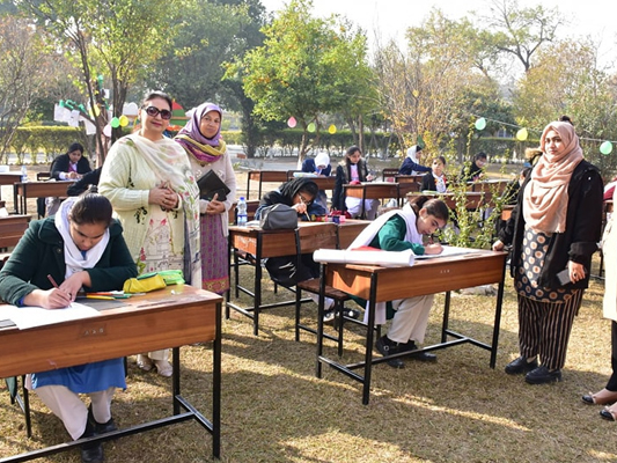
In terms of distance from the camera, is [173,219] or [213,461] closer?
[213,461]

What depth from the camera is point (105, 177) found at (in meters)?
3.49

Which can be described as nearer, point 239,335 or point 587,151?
point 239,335

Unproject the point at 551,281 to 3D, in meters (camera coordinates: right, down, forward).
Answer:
(1.52, 0.32, 3.53)

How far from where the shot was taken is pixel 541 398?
11.8 ft

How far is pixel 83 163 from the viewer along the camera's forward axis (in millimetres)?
9332

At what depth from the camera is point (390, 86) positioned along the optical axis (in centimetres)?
1582

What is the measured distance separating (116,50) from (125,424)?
30.9ft

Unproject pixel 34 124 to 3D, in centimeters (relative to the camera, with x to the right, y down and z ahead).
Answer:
(-1110, -433, 2289)

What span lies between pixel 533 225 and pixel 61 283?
2.80 meters

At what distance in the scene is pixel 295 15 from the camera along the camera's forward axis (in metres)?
16.2

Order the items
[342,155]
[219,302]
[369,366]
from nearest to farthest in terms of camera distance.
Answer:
[219,302] → [369,366] → [342,155]

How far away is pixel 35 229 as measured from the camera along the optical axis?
2.71 m

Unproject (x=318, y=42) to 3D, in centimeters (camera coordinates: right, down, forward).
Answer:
(31, -558, 1664)

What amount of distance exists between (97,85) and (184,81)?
1584 centimetres

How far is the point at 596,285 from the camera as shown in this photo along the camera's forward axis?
21.4 ft

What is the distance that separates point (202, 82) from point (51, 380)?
27.0 meters

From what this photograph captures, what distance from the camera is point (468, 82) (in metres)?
21.3

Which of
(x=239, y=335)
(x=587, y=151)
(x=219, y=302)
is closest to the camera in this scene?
(x=219, y=302)

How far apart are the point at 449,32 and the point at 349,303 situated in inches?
743

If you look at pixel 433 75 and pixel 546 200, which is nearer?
pixel 546 200

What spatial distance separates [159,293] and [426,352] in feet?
7.34

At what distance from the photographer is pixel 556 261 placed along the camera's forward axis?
3506 millimetres
